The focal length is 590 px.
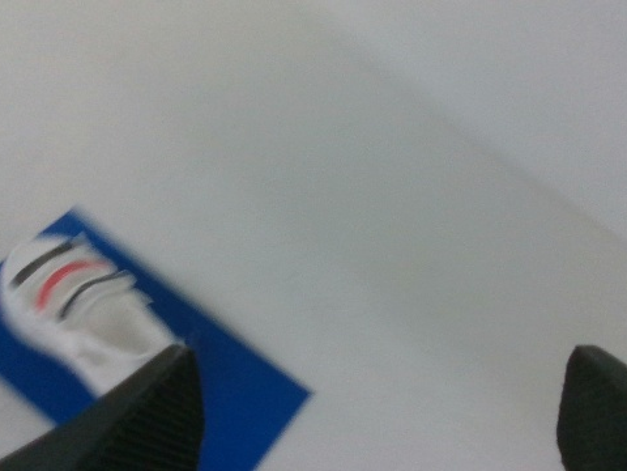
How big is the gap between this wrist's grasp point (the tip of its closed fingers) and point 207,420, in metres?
0.24

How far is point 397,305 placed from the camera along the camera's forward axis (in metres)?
0.40

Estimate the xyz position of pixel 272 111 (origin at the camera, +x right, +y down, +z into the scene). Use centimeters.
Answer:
(-3.3, -9.8, 47.3)

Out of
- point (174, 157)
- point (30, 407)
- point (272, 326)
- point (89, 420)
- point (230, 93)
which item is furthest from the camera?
point (230, 93)

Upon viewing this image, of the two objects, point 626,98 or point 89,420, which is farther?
point 626,98

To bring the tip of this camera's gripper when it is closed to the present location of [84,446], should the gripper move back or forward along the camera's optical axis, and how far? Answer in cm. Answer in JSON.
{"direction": "back", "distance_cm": 3.8}

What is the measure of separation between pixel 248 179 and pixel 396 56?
182 millimetres

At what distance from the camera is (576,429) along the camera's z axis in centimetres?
10.9

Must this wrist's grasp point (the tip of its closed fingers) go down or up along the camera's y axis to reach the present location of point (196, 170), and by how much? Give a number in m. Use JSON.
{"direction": "up", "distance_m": 0.079}

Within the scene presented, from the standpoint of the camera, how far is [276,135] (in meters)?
0.46

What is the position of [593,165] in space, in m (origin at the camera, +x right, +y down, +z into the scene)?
(0.219, -0.055, 0.454)

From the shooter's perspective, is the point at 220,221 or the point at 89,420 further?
the point at 220,221

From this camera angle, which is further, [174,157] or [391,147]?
[391,147]

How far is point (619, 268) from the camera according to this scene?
467 mm

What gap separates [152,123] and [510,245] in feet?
0.94

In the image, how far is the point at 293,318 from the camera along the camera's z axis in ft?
1.25

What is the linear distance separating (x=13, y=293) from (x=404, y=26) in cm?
35.0

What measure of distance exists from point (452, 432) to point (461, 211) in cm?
17.5

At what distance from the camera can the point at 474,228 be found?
45.5cm

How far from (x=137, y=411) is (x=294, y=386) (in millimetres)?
273

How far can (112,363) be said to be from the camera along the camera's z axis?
0.31 meters

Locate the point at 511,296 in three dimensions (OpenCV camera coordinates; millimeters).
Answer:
(146, 45, 429)

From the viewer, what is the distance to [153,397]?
9.5cm

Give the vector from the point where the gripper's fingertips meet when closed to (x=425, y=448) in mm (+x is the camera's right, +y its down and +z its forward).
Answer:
(55, 95, 235)

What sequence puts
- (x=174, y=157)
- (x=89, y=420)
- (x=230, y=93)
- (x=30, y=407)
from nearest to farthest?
(x=89, y=420), (x=30, y=407), (x=174, y=157), (x=230, y=93)

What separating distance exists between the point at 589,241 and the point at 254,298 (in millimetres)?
282

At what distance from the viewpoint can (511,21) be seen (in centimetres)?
42.4
